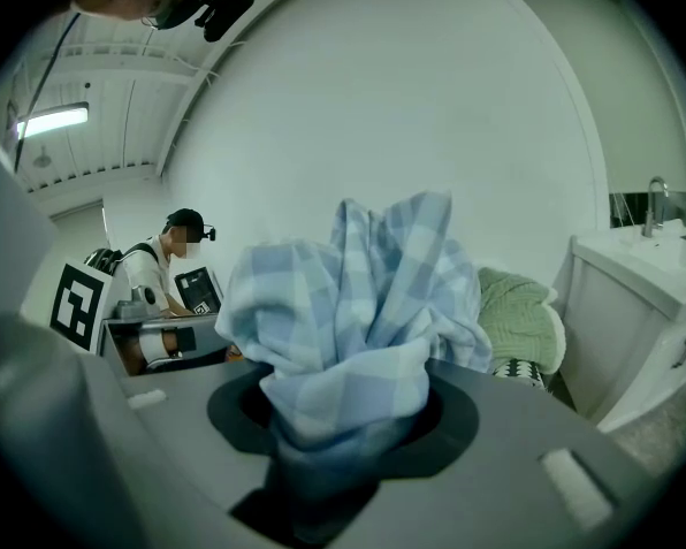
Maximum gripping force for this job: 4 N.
Operator: Which one is more in the foreground, point (238, 166) or point (450, 160)?
Robot: point (450, 160)
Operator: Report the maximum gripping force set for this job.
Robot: The maximum gripping force is set to 4 N.
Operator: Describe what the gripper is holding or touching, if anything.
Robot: The gripper appears to be holding a bunched-up light blue and white checked cloth.
Operator: Which is the more distant of point (390, 397) and point (230, 242)?
Robot: point (230, 242)
Operator: I need to know which of point (233, 160) and the cloth located at (344, 322) is farther from the camera.
Robot: point (233, 160)
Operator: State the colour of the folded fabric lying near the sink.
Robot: The folded fabric near the sink is green with a pale edge.
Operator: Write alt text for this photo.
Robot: A wide-angle gripper view of a bunched checked cloth in a white-walled room, with a person in a cap working at the left and a sink at the right.
